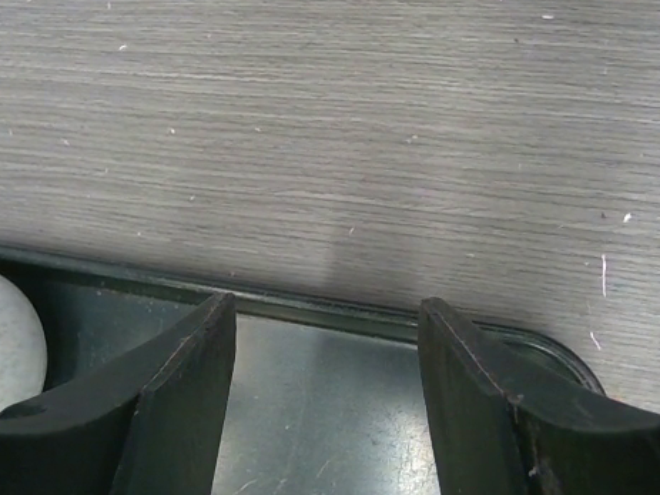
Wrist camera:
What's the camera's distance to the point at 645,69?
Approximately 22.4 centimetres.

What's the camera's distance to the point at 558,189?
Approximately 23.0 centimetres.

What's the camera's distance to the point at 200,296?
Approximately 25.1 centimetres.

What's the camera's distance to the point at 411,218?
Approximately 24.4 centimetres.

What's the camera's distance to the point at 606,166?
Approximately 22.6 centimetres.

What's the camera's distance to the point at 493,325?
Approximately 22.3 centimetres.

